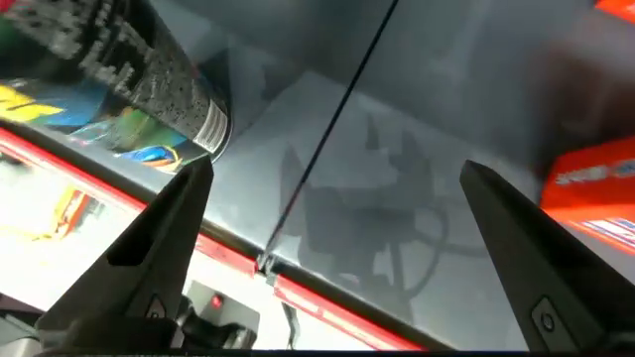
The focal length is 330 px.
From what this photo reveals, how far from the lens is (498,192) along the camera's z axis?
3.99 inches

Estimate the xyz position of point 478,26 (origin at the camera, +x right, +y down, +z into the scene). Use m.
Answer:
(0.120, -0.112, 0.242)

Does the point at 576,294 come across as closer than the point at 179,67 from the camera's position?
Yes

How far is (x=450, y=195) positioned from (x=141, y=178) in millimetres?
210

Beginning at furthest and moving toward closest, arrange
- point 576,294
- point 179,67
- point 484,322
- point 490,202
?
1. point 484,322
2. point 179,67
3. point 490,202
4. point 576,294

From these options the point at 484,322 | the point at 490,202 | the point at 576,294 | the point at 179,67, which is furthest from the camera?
the point at 484,322

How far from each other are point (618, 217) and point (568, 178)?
0.035m

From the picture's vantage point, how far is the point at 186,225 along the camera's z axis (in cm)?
10.0

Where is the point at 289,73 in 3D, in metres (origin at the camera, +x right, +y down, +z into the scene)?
(-0.020, -0.074, 0.234)

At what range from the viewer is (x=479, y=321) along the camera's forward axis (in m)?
0.205

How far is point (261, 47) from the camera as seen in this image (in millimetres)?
238

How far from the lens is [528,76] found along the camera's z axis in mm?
235

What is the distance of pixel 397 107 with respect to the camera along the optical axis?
0.230m

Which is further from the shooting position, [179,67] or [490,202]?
[179,67]

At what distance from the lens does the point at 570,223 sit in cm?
19.7

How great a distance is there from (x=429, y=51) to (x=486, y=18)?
0.052 metres

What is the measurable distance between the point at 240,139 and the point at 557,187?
0.202 metres

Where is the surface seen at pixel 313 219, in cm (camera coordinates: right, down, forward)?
(-0.3, 2.8, 21.5)

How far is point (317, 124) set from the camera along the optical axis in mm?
228

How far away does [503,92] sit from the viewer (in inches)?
9.15

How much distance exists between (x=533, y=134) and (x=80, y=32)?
256 millimetres

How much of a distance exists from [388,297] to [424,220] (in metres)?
0.054
